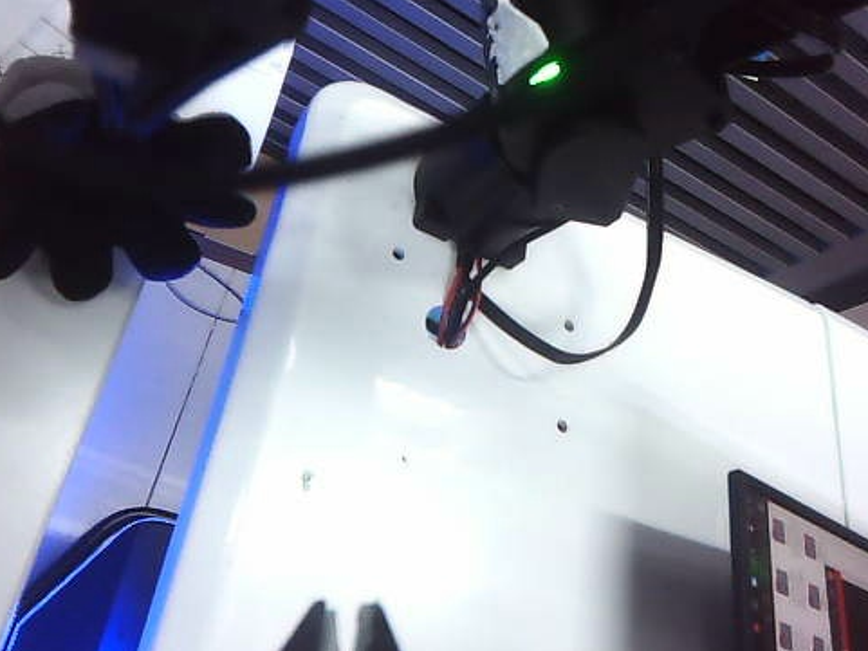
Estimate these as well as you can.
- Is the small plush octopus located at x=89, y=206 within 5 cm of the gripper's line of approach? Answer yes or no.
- no
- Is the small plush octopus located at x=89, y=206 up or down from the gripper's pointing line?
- down
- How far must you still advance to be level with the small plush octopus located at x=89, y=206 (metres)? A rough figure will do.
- 0.18 m
